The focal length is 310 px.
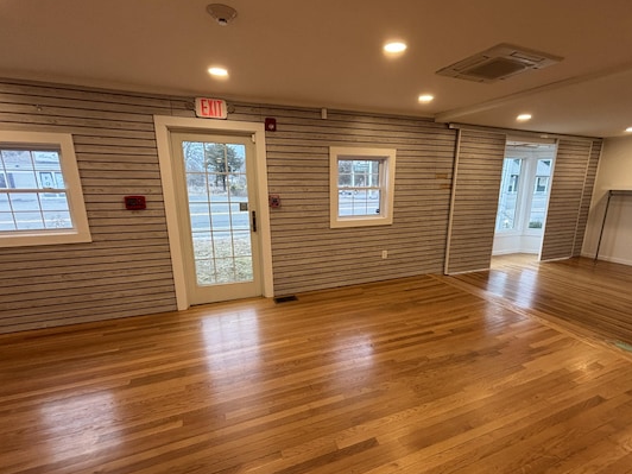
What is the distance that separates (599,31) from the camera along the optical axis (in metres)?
1.85

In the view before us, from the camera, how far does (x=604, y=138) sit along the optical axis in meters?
5.75

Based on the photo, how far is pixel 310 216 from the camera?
4125mm

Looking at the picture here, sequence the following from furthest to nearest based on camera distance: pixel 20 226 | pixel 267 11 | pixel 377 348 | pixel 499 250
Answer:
pixel 499 250 > pixel 20 226 > pixel 377 348 > pixel 267 11

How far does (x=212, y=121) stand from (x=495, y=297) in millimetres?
4093

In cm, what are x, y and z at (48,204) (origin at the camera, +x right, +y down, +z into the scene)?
(-262, -30, 332)

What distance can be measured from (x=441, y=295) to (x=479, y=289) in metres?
0.69

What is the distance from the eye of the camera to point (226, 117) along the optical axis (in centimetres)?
361

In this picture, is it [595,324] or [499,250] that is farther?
[499,250]

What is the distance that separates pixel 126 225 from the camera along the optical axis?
3.46 meters

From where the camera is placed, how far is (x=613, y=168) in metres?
5.65

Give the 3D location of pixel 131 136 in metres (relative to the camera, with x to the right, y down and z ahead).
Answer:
(-1.83, -1.00, 3.36)

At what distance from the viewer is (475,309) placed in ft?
11.6

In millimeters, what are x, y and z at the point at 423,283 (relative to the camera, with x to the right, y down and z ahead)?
(1652, 715, 4538)

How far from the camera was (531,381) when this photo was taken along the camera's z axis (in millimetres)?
2153

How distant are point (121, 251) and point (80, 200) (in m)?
0.61

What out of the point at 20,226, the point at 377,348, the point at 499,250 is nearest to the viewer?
the point at 377,348

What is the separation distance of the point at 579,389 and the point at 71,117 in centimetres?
489

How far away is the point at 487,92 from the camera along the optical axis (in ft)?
10.4

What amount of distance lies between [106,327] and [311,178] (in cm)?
280

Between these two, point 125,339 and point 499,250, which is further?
point 499,250

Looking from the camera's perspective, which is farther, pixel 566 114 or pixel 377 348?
pixel 566 114

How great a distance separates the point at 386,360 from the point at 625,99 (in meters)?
3.62
